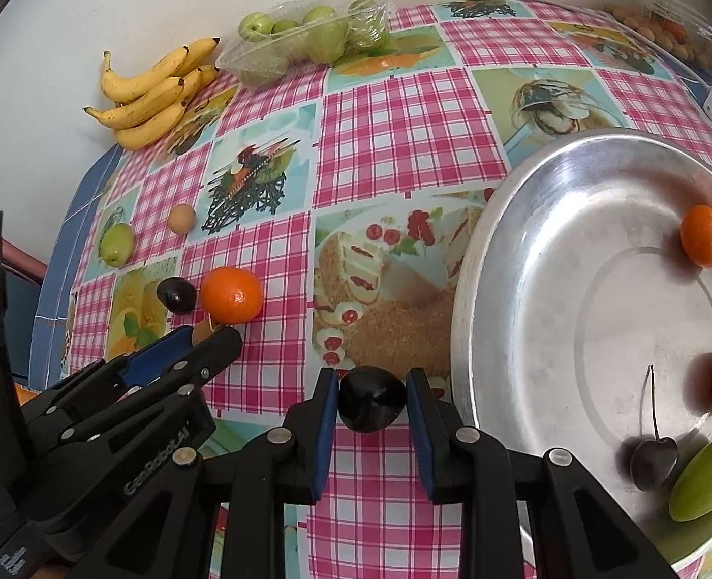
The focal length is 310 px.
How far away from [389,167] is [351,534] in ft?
0.68

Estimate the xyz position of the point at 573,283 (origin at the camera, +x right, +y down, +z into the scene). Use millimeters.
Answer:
(105, -4, 124)

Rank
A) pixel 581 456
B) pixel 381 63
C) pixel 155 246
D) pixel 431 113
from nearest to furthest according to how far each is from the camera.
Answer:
pixel 581 456, pixel 431 113, pixel 381 63, pixel 155 246

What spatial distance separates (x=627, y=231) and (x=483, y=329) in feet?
0.36

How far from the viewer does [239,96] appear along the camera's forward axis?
0.29 m

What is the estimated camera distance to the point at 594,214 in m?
0.13

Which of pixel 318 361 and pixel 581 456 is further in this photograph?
pixel 318 361

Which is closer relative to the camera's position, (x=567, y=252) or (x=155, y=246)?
(x=567, y=252)

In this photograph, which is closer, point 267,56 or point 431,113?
point 431,113

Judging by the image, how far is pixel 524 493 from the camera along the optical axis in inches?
2.38

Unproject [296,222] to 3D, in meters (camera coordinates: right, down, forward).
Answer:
(-0.037, -0.042, 0.191)

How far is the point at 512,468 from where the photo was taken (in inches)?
2.57

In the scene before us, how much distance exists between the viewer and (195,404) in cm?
9.3

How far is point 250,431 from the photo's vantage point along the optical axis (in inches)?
6.13

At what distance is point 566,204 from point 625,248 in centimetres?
4.2

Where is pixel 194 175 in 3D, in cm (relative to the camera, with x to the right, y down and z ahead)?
(-15.7, -11.0, 25.8)

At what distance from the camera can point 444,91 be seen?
191mm

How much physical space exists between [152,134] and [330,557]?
0.49 metres

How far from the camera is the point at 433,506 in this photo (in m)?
0.11

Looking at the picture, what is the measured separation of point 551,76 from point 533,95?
37 millimetres

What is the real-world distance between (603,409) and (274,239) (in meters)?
0.21

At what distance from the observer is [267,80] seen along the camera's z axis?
0.850ft

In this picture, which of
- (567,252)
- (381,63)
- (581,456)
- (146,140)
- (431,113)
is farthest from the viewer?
(146,140)
